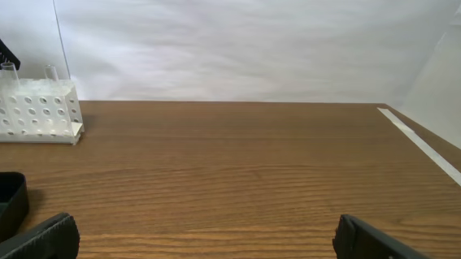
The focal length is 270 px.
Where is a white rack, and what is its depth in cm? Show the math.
Position in the image: (23, 112)
Opposite edges: (14, 142), (15, 84)
Size in the image = sqrt((15 - 14)**2 + (142 - 84)**2) = 58 px
True size ~ 9.5 cm
Depth = focal length * true size / size in the image = 270 * 9.5 / 58 = 44.2 cm
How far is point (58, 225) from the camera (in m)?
0.09
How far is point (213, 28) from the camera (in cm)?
54.6
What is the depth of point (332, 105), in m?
0.67
